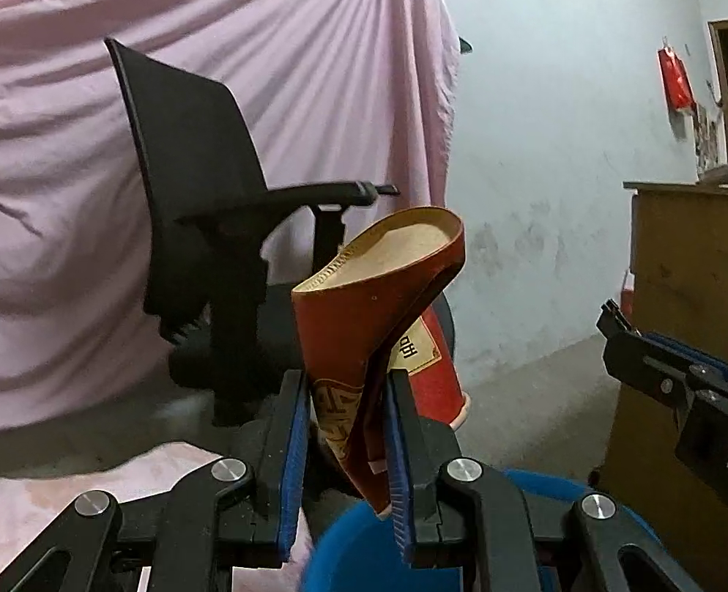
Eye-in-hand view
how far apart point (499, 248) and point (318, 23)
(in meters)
approximately 0.919 m

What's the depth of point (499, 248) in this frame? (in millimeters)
approximately 1477 mm

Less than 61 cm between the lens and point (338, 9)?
no

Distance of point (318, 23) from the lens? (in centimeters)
approximately 100.6 cm

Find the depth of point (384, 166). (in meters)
approximately 1.162 m

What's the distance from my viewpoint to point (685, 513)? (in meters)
approximately 0.561 m

